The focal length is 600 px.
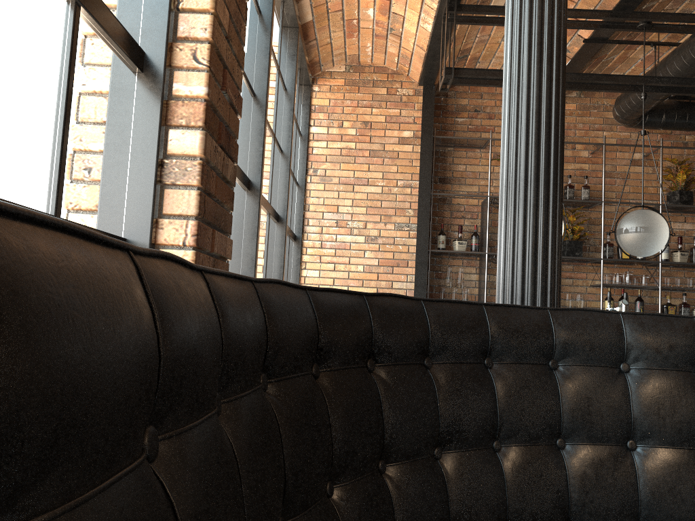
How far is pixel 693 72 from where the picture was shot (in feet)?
14.7

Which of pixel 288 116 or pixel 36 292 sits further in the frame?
pixel 288 116

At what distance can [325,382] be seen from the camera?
0.94 meters

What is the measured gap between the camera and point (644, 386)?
138cm

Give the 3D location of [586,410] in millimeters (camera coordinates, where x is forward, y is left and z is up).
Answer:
(1351, -537, -336)

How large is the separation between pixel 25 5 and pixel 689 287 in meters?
6.24

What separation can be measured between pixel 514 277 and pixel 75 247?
172cm

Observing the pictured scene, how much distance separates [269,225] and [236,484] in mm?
3914

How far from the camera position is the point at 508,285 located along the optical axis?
190 cm

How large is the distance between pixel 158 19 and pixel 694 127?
5560 mm

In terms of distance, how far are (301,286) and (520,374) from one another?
64 centimetres

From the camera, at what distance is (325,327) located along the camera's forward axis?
0.95 meters

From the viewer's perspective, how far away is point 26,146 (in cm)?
122

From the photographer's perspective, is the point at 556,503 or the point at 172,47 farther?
the point at 172,47

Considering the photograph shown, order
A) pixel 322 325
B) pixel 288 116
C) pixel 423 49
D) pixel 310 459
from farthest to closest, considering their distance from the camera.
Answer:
pixel 423 49
pixel 288 116
pixel 322 325
pixel 310 459

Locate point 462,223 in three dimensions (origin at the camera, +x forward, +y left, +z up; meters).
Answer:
(6.33, -1.21, 0.39)

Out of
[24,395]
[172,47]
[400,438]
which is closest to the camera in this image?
[24,395]

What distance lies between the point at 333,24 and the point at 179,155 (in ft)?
12.6

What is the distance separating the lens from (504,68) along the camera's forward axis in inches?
79.5

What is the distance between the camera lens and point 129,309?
1.13 feet

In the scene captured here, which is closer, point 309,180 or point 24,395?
point 24,395

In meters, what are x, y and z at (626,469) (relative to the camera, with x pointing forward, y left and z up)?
(1.33, -0.62, -0.46)

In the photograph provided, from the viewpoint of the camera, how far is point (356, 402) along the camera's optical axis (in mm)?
981
